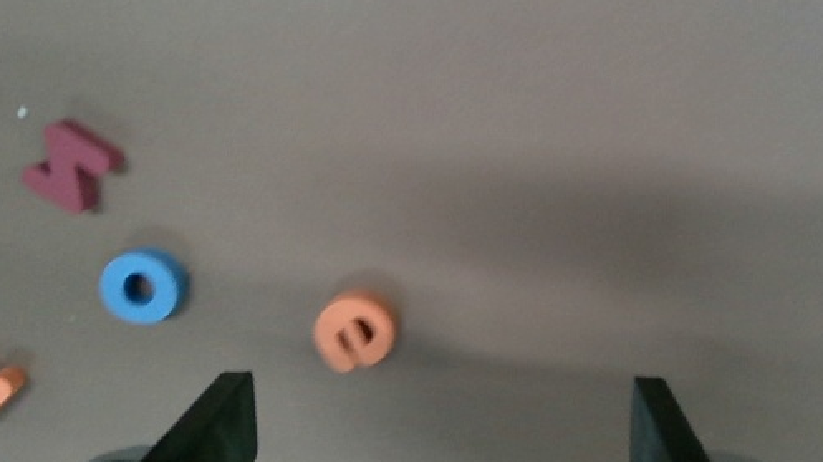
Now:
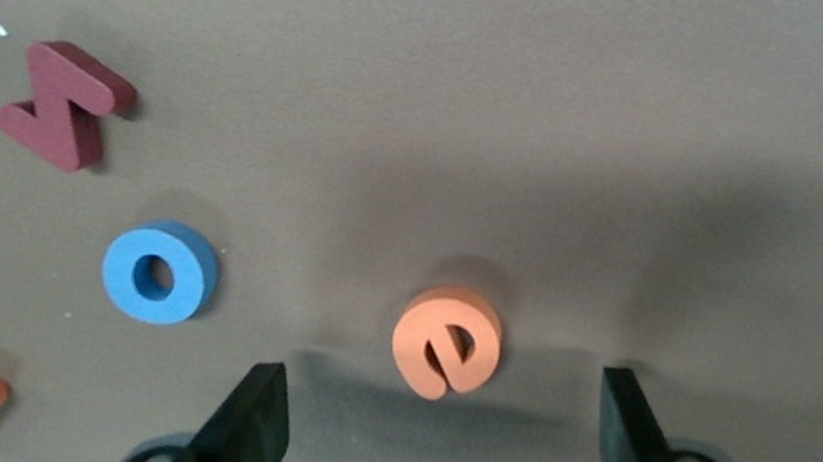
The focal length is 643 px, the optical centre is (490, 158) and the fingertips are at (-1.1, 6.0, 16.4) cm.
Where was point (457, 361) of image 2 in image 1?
[361, 345]
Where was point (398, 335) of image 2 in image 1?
[317, 327]
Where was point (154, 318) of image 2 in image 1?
[139, 319]
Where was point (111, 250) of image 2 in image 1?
[106, 271]
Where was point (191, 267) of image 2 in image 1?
[167, 281]
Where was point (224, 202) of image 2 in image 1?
[193, 230]
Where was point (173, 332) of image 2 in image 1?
[153, 329]
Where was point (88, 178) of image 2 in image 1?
[88, 218]
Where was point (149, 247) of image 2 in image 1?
[135, 267]
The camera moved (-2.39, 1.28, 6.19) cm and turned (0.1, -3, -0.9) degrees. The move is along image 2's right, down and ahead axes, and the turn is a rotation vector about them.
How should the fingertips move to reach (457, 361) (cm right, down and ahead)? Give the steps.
Same point in image 1: (361, 345)
Lens distortion: small
Without the rotation = (361, 345) rotated by (-0.1, 3, 0.9) degrees = (393, 343)
Disparity in x = 393 - 457 = -64 px
Pixels from centre = 393 - 490 = -97 px
Depth = (focal length · move right - pixels from centre · move ahead) / disparity = (643 · (-2.39) - (-97) · 6.19) / (-64) = (-1536.77 - (-600.43)) / (-64) = -936.34 / (-64) = 14.6 cm
Right of the camera = (x - centre x) · depth / focal length = (457 - 490) · 14.6 / 643 = -0.7 cm
Down from the camera = (y - centre y) · depth / focal length = (361 - 158) · 14.6 / 643 = 4.6 cm
From the fingertips = (right, down, depth) - fingertips = (-0.7, 4.6, 14.6) - (-1.1, 6.0, 16.4) = (0.4, -1.4, -1.8) cm
Between the fingers? maybe
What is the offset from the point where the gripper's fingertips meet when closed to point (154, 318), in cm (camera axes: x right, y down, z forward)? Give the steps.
Same point in image 1: (139, 319)
Lens distortion: small, but the point shifts too little to triangulate reliably
Depth by eye ≈ 15.3 cm
Right of the camera = (x - centre x) · depth / focal length = (154 - 490) · 15.3 / 643 = -8.0 cm
Down from the camera = (y - centre y) · depth / focal length = (318 - 158) · 15.3 / 643 = 3.8 cm
From the fingertips = (right, down, depth) - fingertips = (-8.0, 3.8, 15.3) - (-1.1, 6.0, 16.4) = (-6.9, -2.2, -1.1) cm
Between the fingers? no
